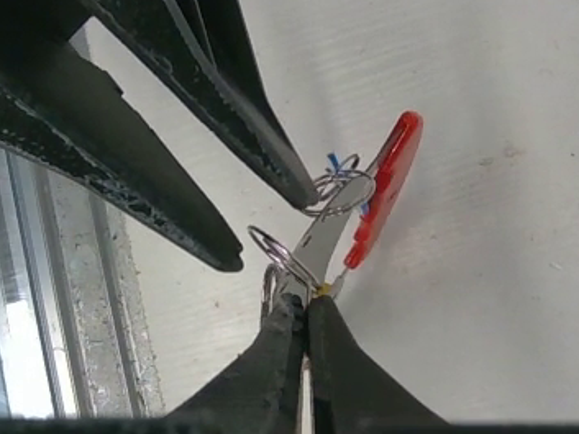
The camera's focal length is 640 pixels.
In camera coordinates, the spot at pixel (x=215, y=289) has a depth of 331 millimeters.
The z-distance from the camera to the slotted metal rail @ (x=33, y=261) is 361 millimeters.
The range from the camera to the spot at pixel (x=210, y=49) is 147 millimeters.
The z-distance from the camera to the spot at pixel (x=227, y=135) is 130 millimeters.
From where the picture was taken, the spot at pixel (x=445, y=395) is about 301 millimeters away.
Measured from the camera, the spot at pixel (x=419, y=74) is 319 millimeters away.
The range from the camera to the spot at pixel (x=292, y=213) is 326 millimeters.
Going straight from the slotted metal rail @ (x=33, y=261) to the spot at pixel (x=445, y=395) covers 234 millimeters.
